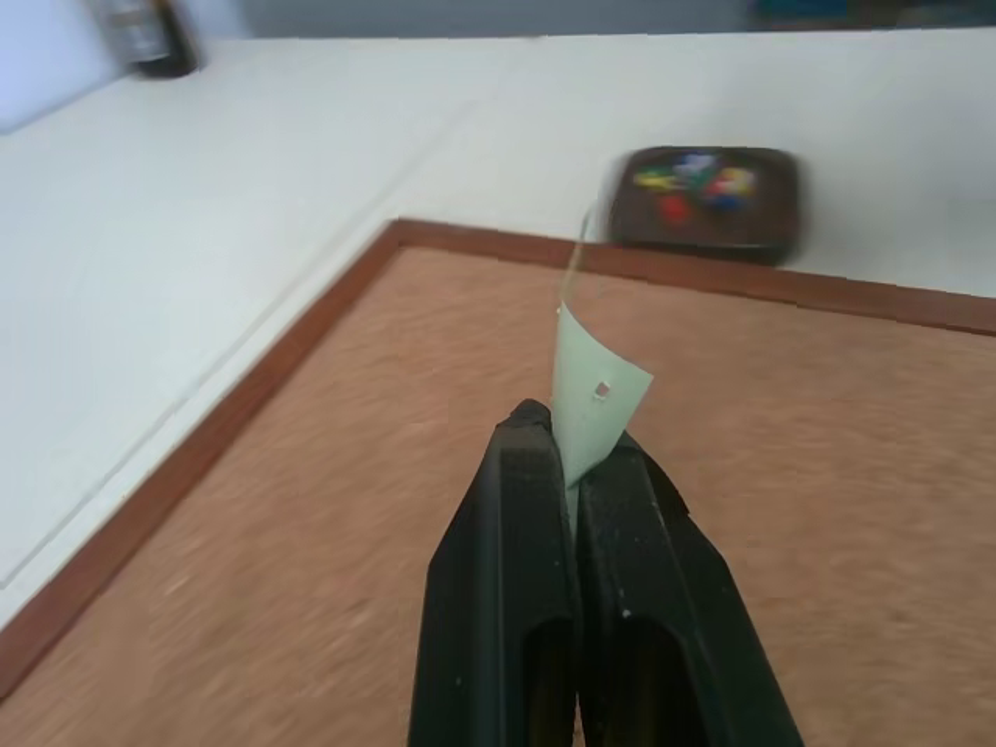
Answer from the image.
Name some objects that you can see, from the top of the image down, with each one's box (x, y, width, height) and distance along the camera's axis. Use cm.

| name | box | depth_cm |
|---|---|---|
| dark bottle | [101, 0, 98, 78] | 54.1 |
| dark brown tray | [608, 146, 195, 119] | 26.6 |
| colorful push pin | [675, 153, 41, 26] | 30.7 |
| colorful push pin | [724, 168, 31, 28] | 29.1 |
| colorful push pin | [633, 170, 47, 21] | 30.3 |
| colorful push pin | [710, 193, 31, 17] | 28.2 |
| colorful push pin | [660, 195, 29, 31] | 28.3 |
| cork board | [0, 246, 996, 501] | 17.8 |

